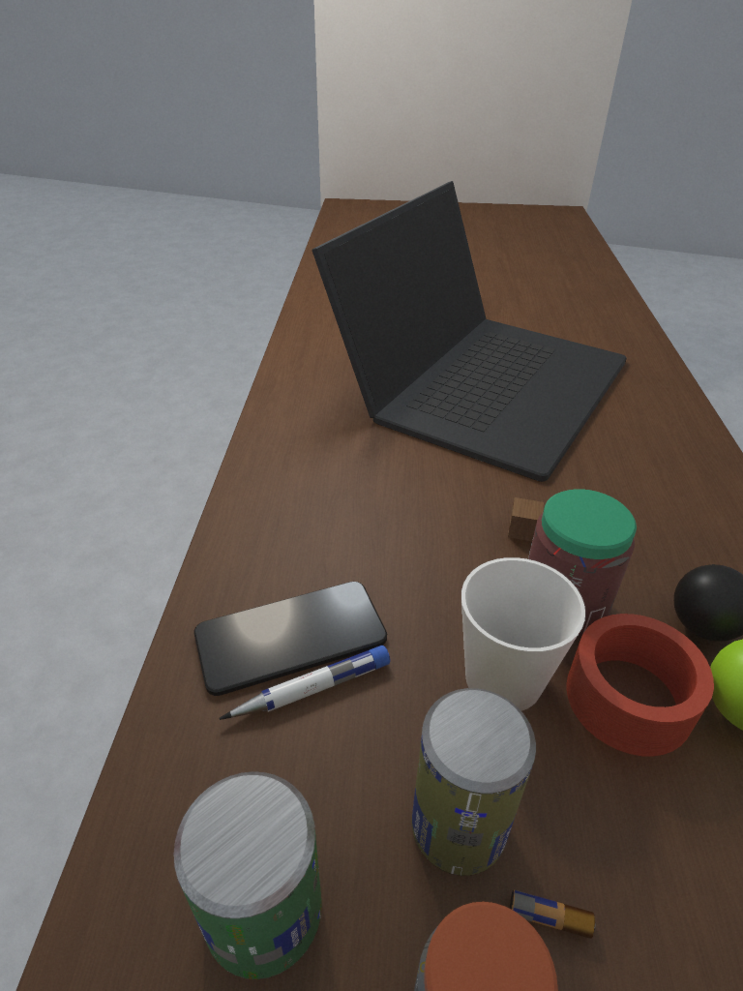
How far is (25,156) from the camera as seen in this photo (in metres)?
4.236

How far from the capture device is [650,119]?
3.082 m

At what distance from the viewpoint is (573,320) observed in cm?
109.3

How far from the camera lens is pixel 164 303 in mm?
2801

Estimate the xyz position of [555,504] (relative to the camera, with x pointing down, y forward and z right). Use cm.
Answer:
(0.8, 55.0, 15.6)

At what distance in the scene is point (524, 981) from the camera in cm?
29.8

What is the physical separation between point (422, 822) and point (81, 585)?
53.01 inches

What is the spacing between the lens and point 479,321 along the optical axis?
41.30 inches

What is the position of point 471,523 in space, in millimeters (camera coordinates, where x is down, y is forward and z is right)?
(30, 699, 108)

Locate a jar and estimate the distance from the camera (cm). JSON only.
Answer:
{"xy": [586, 546], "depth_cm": 51.3}

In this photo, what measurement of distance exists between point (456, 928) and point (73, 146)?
4.868 metres

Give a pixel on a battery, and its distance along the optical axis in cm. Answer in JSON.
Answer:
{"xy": [553, 914], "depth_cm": 40.2}

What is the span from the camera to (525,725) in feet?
1.252

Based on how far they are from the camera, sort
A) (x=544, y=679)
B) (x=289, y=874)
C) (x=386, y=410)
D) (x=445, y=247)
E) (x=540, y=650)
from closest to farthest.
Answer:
(x=289, y=874), (x=540, y=650), (x=544, y=679), (x=386, y=410), (x=445, y=247)

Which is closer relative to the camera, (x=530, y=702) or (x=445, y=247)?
(x=530, y=702)

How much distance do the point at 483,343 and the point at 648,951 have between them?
788 millimetres

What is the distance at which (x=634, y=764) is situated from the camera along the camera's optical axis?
493mm

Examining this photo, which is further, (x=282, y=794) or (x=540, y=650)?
(x=540, y=650)

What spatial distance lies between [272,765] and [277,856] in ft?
0.510
